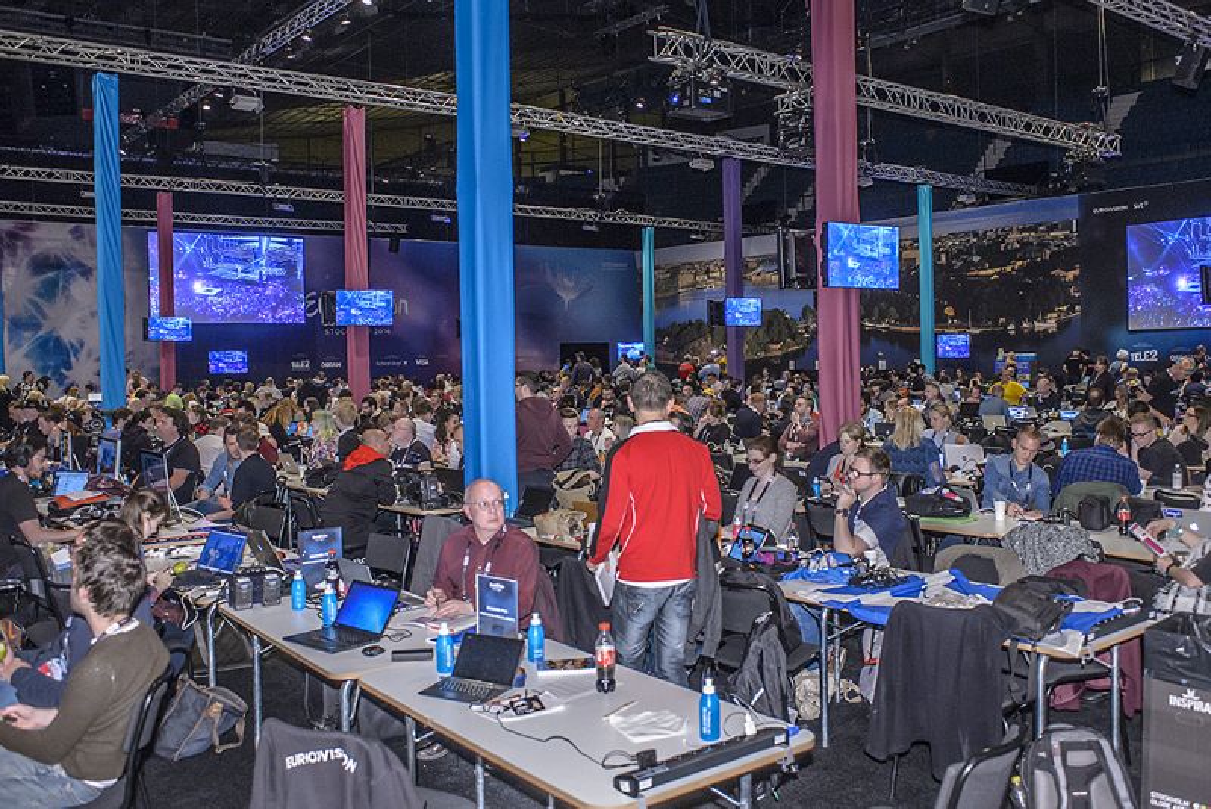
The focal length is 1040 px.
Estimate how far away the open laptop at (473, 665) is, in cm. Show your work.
Endpoints: (419, 693), (524, 643)
Real span ≈ 43.5 cm
Span in pixels = sqrt((524 - 419)^2 + (693 - 643)^2) = 116 px
Distance from the camera = focal length * real span / span in pixels = 1040 * 43.5 / 116 = 390.0 cm
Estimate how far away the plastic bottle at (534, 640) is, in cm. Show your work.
Endpoints: (536, 612), (536, 667)
Real span ≈ 22.4 cm
Span in pixels = 667 - 612 = 55 px
Distance from the camera = focal length * real span / span in pixels = 1040 * 22.4 / 55 = 423.6 cm
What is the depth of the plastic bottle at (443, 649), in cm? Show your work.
Endpoints: (442, 621), (445, 676)
Real span ≈ 21.8 cm
Span in pixels = sqrt((445 - 442)^2 + (676 - 621)^2) = 55 px
Distance from the camera = focal length * real span / span in pixels = 1040 * 21.8 / 55 = 412.2 cm
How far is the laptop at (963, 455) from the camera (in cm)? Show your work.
Endpoints: (942, 457), (984, 456)
Real span ≈ 38.5 cm
Span in pixels = sqrt((984 - 942)^2 + (457 - 456)^2) = 42 px
Distance from the camera = focal length * real span / span in pixels = 1040 * 38.5 / 42 = 953.3 cm
